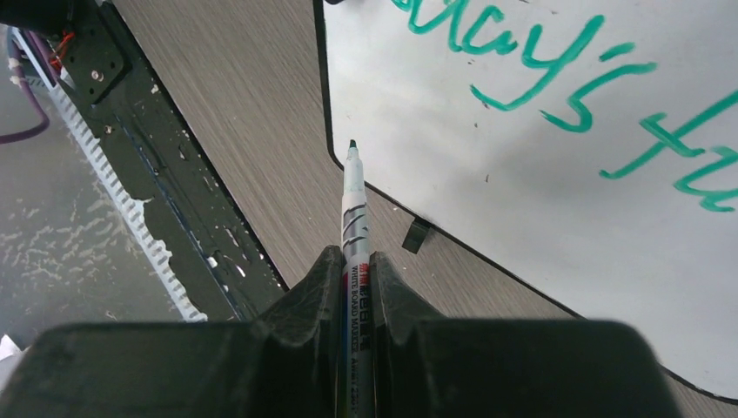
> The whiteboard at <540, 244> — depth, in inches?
8.5 inches.
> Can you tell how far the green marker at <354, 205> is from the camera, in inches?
5.7 inches.
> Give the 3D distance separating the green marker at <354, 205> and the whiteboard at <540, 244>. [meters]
0.130 meters.
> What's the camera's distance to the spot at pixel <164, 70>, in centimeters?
36.0 centimeters.
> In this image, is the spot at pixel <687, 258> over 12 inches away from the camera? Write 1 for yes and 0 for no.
0
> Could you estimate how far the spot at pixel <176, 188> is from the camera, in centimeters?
37.6 centimeters.
